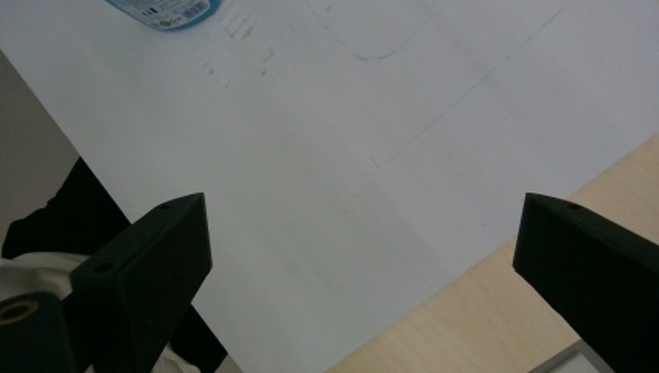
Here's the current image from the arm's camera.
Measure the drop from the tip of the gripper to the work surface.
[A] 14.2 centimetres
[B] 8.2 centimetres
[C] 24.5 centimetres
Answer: C
